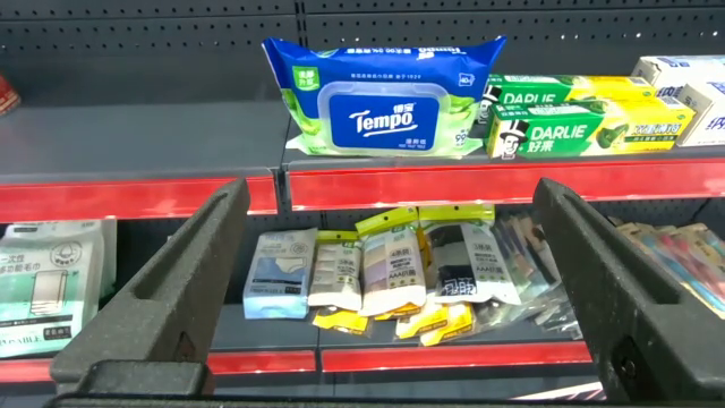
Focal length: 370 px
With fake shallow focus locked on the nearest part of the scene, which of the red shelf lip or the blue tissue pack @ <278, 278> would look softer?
the blue tissue pack
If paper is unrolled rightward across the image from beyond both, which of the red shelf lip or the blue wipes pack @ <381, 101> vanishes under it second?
the red shelf lip
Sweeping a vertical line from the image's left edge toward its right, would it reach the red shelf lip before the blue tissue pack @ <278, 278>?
no
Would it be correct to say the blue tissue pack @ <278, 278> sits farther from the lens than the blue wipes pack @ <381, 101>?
yes
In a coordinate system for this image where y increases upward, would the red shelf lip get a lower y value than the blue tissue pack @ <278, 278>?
no
